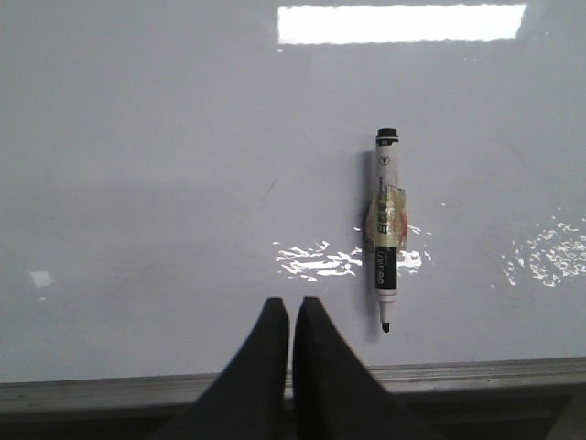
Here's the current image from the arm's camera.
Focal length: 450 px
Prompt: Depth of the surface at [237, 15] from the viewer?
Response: 0.321 metres

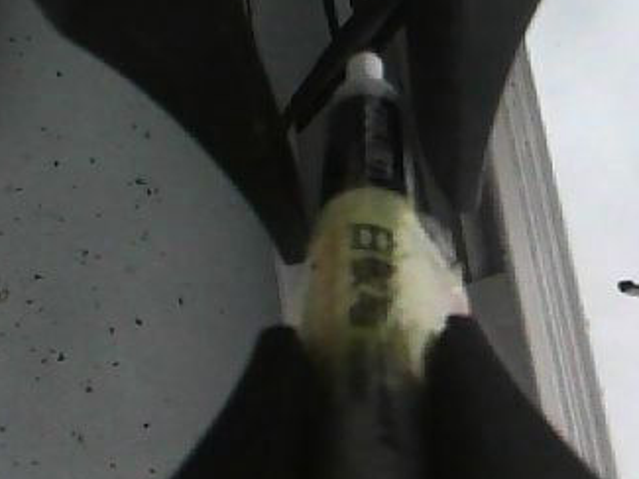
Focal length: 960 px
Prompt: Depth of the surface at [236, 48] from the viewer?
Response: 0.121 metres

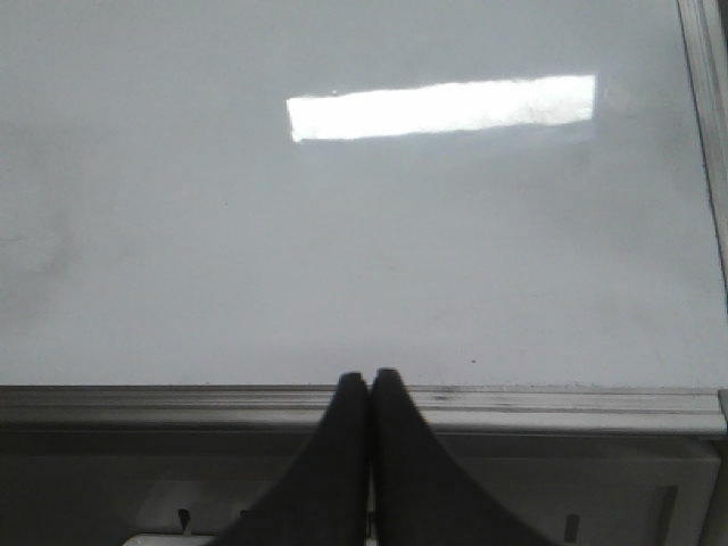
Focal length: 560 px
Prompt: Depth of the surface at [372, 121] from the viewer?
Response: 0.286 metres

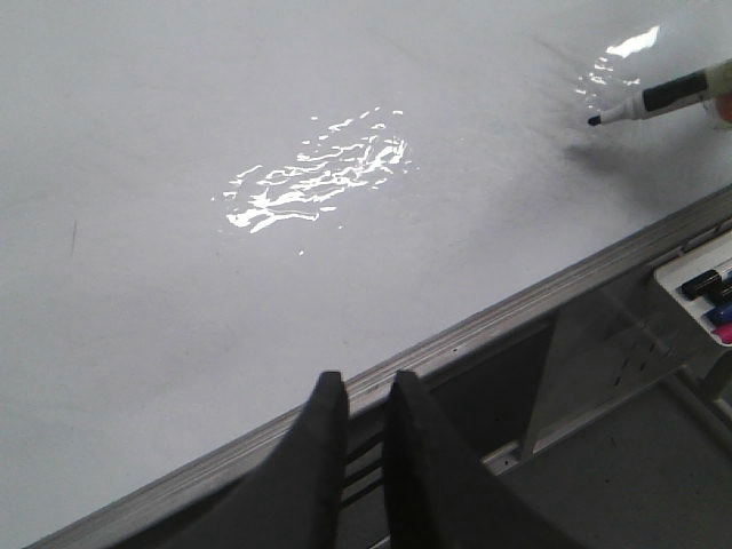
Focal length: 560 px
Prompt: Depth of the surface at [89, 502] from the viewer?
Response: 0.271 metres

